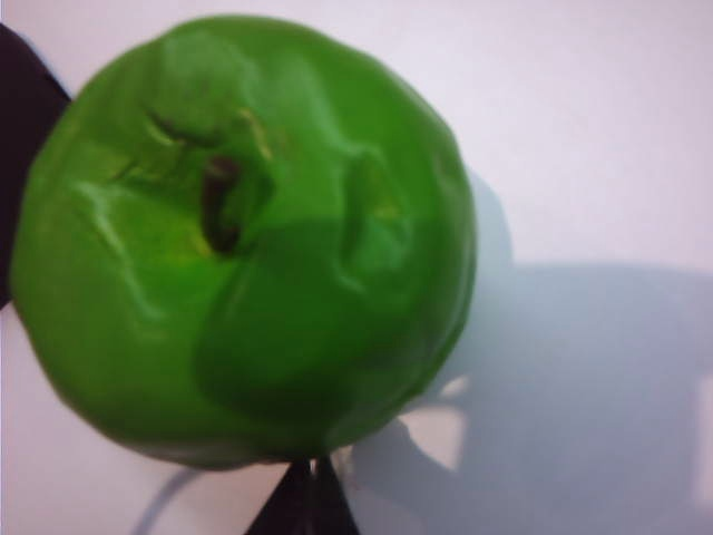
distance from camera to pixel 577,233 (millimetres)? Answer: 129 millimeters
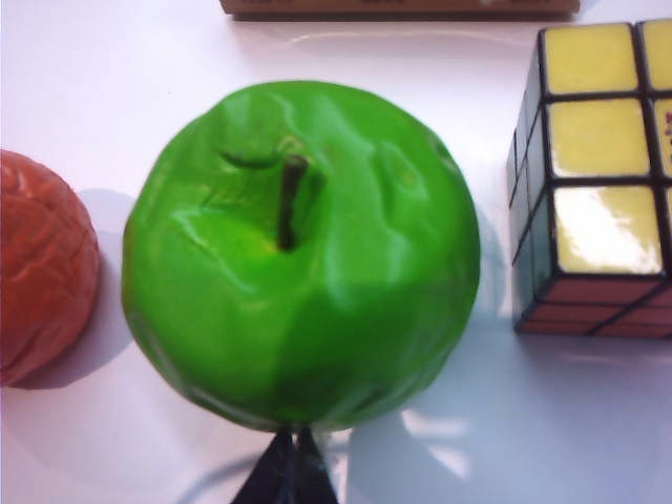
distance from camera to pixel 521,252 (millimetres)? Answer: 125 millimeters
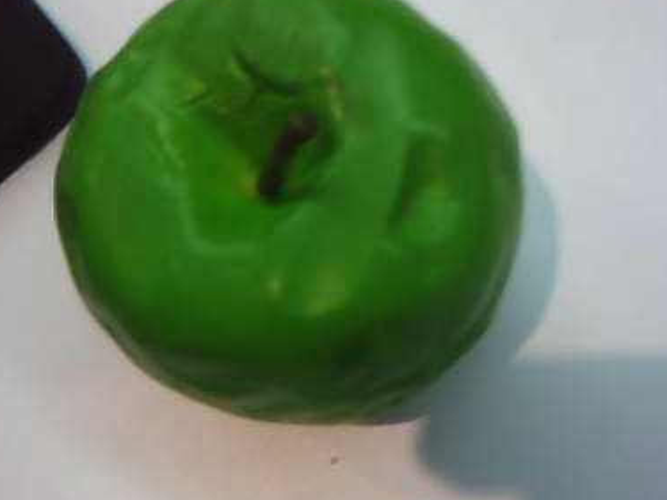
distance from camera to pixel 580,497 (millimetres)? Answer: 166 millimeters
